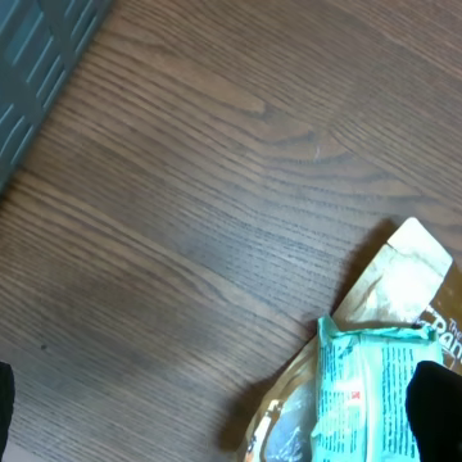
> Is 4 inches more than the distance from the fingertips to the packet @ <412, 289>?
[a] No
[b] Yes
[a] No
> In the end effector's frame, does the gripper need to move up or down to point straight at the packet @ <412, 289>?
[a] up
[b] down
[b] down
